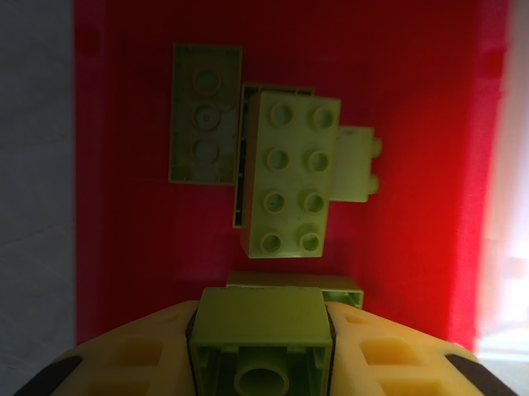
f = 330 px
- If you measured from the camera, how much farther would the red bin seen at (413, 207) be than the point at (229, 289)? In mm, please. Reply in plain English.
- The red bin seen at (413, 207) is farther from the camera than the point at (229, 289) by 34mm.
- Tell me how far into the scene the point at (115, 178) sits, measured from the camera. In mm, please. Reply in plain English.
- The distance between the lens and the point at (115, 178) is 98mm.
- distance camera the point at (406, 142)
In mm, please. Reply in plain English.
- By my estimate, the point at (406, 142) is 124mm from the camera.
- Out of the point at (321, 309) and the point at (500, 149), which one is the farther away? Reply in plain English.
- Out of the point at (321, 309) and the point at (500, 149), the one further from the camera is the point at (500, 149).
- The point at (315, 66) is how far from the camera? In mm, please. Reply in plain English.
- The z-distance from the camera to the point at (315, 66) is 158mm.
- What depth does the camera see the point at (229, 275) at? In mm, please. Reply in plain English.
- The depth of the point at (229, 275) is 160mm.
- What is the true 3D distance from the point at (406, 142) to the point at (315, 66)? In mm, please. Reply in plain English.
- A straight line from the point at (406, 142) to the point at (315, 66) would be 63mm long.
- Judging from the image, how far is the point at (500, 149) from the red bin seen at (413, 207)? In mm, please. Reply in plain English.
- In the real scene, the point at (500, 149) and the red bin seen at (413, 207) are separated by 90mm, point to point.
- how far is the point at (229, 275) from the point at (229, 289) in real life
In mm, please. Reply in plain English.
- Straight-line distance, the point at (229, 289) to the point at (229, 275): 77mm.
